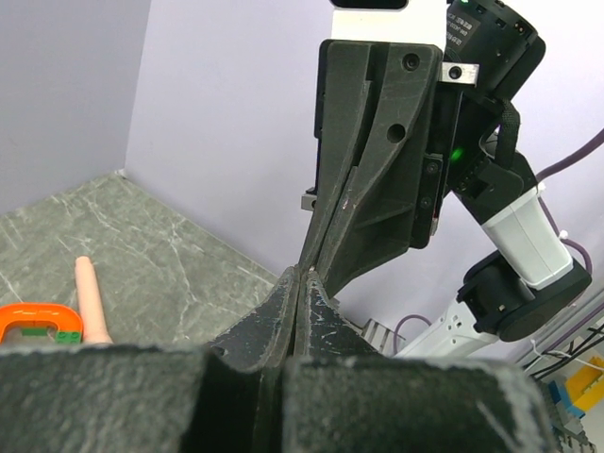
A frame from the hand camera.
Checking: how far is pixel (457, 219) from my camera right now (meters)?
About 0.754 m from the camera.

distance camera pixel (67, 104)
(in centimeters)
I'd say 77.8 cm.

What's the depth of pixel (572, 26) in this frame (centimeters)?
Around 59.9 cm.

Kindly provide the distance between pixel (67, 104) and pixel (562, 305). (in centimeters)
The distance is about 86.8 cm.

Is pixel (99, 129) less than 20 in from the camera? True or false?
False.

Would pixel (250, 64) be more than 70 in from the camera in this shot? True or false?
False.

